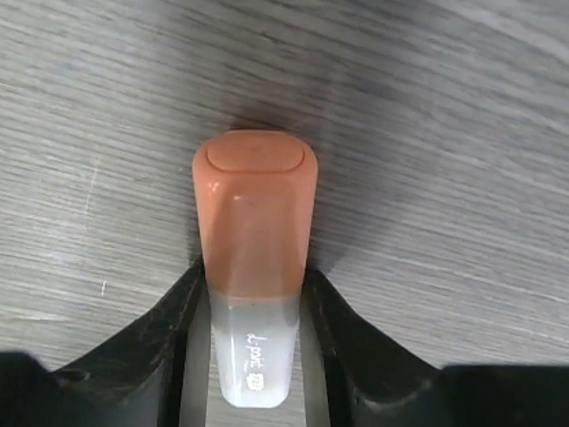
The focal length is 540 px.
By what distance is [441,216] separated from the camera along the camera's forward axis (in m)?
0.132

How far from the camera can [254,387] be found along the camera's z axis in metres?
0.165

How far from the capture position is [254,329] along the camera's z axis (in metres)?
0.139

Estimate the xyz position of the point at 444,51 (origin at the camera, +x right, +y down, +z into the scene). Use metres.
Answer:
(0.029, -0.029, 0.098)

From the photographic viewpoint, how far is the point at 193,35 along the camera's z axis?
0.095m

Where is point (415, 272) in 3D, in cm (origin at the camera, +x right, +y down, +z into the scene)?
(3.6, 1.6, 14.9)

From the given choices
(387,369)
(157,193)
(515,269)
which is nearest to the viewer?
(387,369)

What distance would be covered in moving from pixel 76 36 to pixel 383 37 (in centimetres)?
5.5

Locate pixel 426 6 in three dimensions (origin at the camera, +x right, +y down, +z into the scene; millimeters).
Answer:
(24, -35, 92)

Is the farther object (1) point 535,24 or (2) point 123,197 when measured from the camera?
(2) point 123,197

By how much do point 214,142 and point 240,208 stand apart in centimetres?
1.4

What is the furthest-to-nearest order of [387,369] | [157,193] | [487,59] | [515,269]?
[515,269]
[157,193]
[487,59]
[387,369]

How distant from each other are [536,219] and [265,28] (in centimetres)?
8.2

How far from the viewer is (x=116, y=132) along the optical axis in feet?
0.367

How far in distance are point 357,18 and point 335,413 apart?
0.065m

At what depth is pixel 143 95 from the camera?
10.5 cm

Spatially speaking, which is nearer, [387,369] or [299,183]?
[387,369]

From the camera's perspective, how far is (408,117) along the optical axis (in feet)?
0.359

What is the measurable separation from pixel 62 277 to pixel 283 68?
0.300ft

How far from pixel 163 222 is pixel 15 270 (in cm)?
4.9

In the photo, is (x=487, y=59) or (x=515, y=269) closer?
(x=487, y=59)

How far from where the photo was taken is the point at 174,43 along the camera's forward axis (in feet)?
0.316

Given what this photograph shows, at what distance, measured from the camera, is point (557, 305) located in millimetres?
161
